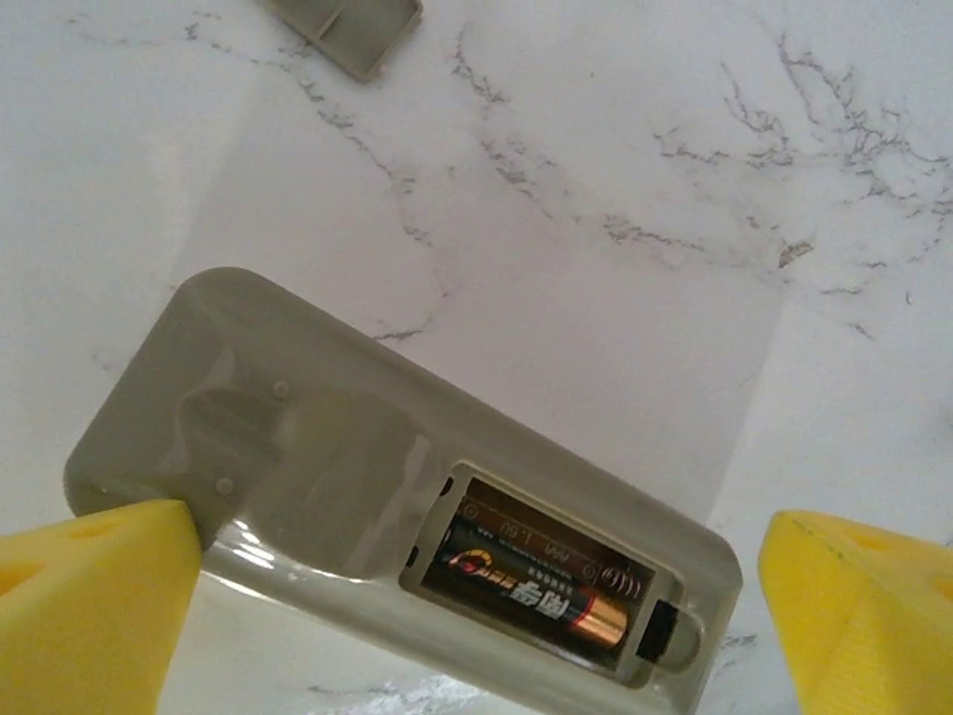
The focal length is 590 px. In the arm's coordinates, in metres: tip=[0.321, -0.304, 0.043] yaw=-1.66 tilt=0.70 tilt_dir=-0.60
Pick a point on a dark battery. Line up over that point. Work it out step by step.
Dark battery: at (471, 551)
Where the gripper would land: (461, 525)
Offset right in the picture: about 0.001 m
Offset up in the picture: about -0.005 m
Picture right, in the arm's axes = (cos(yaw), sin(yaw)) = (cos(-1.66), sin(-1.66)) = (-0.089, -0.996)
Picture up, in the arm's axes = (-sin(yaw), cos(yaw)) = (0.996, -0.089)
Move = offset right * picture right + offset up * picture up = 0.001 * (-0.089, -0.996) + (-0.005) * (0.996, -0.089) = (-0.005, -0.001) m
Goal = tip + move = (0.321, -0.304) + (-0.005, -0.001) = (0.316, -0.305) m
Length of the move = sqrt((-0.005)^2 + (-0.001)^2) = 0.005 m
Already lined up (within 0.02 m)? 0.005 < 0.02, so yes
